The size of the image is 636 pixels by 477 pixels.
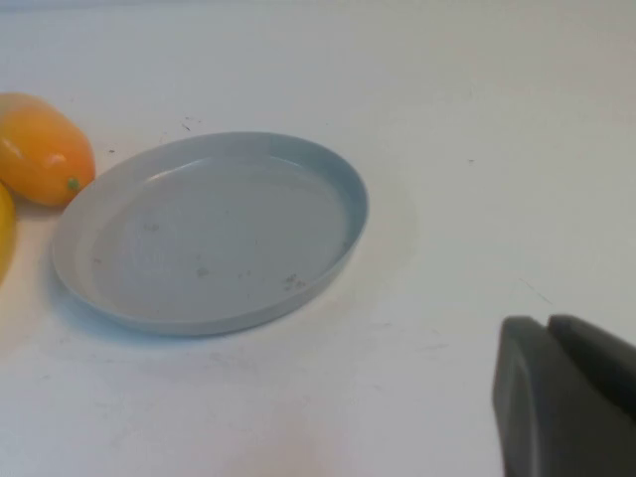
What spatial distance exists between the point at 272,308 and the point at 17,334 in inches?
5.77

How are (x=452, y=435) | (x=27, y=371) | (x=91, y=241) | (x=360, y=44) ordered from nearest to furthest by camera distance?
(x=452, y=435)
(x=27, y=371)
(x=91, y=241)
(x=360, y=44)

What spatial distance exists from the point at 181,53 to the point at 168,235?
0.302m

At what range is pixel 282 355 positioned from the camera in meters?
0.312

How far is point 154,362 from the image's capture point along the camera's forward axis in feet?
1.040

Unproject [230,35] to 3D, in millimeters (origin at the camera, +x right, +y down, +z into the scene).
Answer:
(-92, -231, 647)

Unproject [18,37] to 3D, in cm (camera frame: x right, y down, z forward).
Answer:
(-34.3, -24.7, 70.0)

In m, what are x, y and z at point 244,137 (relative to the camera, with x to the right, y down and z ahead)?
(-0.053, -0.085, 0.449)

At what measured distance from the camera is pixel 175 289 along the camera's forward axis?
35.4 centimetres

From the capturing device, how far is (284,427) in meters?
0.281

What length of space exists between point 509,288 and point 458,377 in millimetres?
69

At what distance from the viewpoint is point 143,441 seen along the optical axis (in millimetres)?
282

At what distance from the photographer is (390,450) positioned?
10.53 inches

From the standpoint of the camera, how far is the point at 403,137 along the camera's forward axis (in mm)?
462

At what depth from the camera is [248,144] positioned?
1.473 ft

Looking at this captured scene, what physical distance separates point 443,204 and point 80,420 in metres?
0.249

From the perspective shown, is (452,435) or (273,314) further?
(273,314)

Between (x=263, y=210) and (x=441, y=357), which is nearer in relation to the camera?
(x=441, y=357)

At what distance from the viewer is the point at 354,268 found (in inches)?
14.04

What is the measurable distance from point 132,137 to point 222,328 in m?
0.245

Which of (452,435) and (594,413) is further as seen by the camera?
(452,435)

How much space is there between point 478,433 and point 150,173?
0.956ft

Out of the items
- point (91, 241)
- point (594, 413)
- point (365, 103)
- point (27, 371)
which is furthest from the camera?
point (365, 103)
